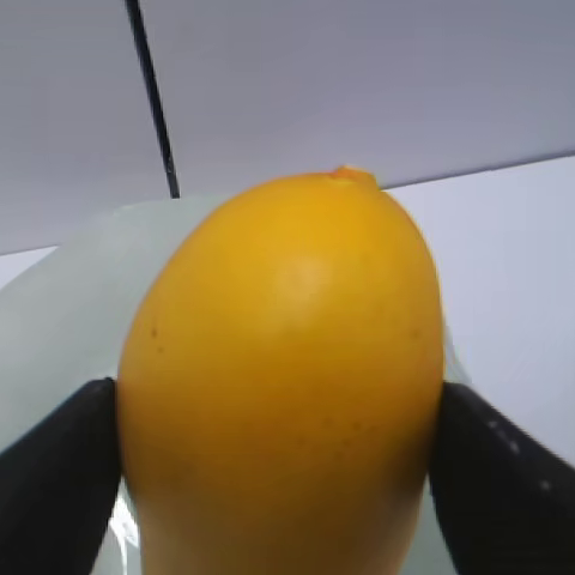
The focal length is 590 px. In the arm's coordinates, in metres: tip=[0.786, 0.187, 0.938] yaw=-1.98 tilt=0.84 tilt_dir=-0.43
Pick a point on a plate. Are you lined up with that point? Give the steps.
Plate: pixel (23, 347)
Where the gripper would land if lowered straight down: (274, 441)
Gap right in the image ≈ -0.102 m
Gap up in the image ≈ 0.058 m
Image right, in the arm's axes = (cos(yaw), sin(yaw)) = (cos(-1.98), sin(-1.98)) = (-0.398, -0.917)
Image up, in the arm's axes = (-sin(yaw), cos(yaw)) = (0.917, -0.398)
Move = gap right * image right + gap up * image up = -0.102 * (-0.398, -0.917) + 0.058 * (0.917, -0.398) = (0.094, 0.070) m
New position = tip + move = (0.786, 0.187) + (0.094, 0.070) = (0.880, 0.257) m
Distance to move = sqrt(0.094^2 + 0.070^2) = 0.117 m
Lined up (within 0.02 m)? 0.117 >= 0.02, so no
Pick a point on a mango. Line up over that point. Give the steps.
Mango: pixel (285, 347)
Where the gripper would land if lowered straight down: (274, 441)
Gap right in the image ≈ 0.000 m
Gap up in the image ≈ 0.005 m
Image right, in the arm's axes = (cos(yaw), sin(yaw)) = (cos(-1.98), sin(-1.98)) = (-0.398, -0.917)
Image up, in the arm's axes = (-sin(yaw), cos(yaw)) = (0.917, -0.398)
Move = gap right * image right + gap up * image up = 0.000 * (-0.398, -0.917) + 0.005 * (0.917, -0.398) = (0.005, -0.002) m
New position = tip + move = (0.786, 0.187) + (0.005, -0.002) = (0.791, 0.185) m
Distance to move = sqrt(0.005^2 + (-0.002)^2) = 0.005 m
Lined up already (within 0.02 m)? 0.005 < 0.02, so yes
